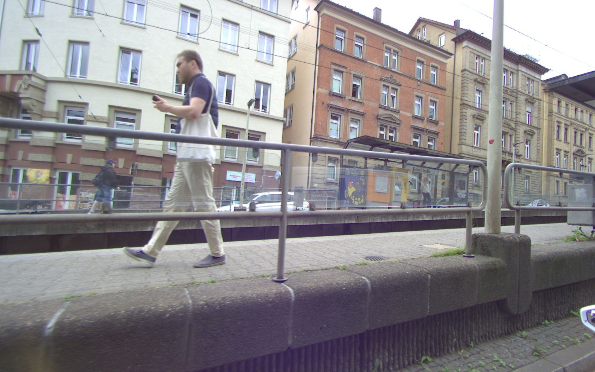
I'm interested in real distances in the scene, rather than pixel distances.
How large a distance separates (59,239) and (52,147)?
40.5 ft

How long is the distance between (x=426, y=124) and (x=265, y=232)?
78.0 feet

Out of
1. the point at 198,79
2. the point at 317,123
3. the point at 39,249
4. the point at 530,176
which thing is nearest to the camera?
the point at 198,79

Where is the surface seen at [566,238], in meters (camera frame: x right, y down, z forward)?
(3.54, 0.64, 4.05)

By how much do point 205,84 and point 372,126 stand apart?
25195mm

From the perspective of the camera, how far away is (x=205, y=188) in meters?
2.43

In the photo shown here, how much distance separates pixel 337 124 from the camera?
24756mm

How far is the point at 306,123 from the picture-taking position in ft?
81.7

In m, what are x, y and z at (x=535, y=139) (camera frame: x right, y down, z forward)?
(29.19, -5.75, 37.82)

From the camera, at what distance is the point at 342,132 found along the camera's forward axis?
24756 millimetres

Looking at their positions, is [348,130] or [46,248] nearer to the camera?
[46,248]

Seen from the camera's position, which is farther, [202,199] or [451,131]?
[451,131]

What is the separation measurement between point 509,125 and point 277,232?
36.1 m

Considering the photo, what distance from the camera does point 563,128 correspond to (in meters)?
41.4

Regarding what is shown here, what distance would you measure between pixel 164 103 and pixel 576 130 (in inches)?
2255

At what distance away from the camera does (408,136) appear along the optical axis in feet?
92.2

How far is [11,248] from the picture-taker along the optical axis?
25.8ft

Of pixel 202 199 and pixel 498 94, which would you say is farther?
pixel 498 94

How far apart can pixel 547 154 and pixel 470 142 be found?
15.6m

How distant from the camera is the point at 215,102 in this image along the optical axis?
249cm

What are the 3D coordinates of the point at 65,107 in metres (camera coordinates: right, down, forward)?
(-13.64, -4.55, 17.78)

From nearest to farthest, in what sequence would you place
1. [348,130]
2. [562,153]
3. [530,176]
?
[348,130]
[530,176]
[562,153]

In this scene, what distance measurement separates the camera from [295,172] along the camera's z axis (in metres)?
25.9
